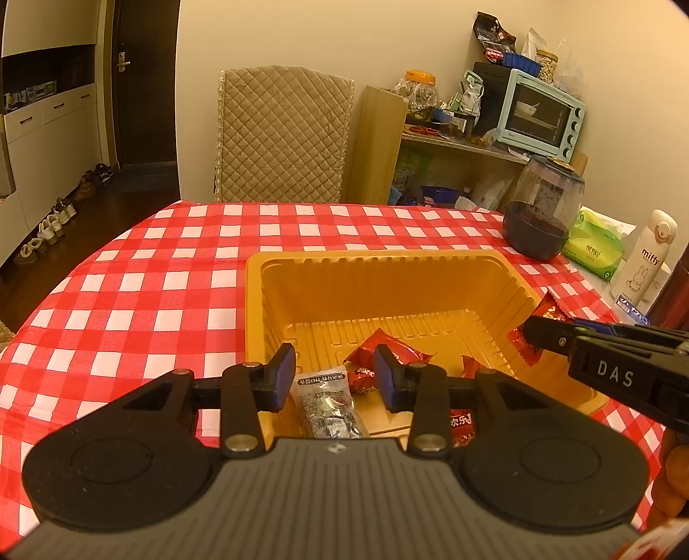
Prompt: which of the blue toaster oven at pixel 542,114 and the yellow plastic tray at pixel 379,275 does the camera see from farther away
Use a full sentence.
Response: Comparing how far the blue toaster oven at pixel 542,114 and the yellow plastic tray at pixel 379,275 are from the camera, the farther is the blue toaster oven.

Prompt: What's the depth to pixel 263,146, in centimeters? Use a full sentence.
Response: From the lens, pixel 263,146 is about 96.7 centimeters away.

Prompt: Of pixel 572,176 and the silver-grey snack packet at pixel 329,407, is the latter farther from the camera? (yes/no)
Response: no

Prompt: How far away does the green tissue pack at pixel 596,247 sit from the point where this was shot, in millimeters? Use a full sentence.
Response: The green tissue pack at pixel 596,247 sits 475 millimeters from the camera.

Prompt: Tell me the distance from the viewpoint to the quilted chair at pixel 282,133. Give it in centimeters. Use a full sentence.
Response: Looking through the camera, the quilted chair at pixel 282,133 is about 96.2 centimeters away.

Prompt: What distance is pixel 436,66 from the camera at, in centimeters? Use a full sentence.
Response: Pixel 436,66 lies at roughly 108.3 centimeters from the camera.

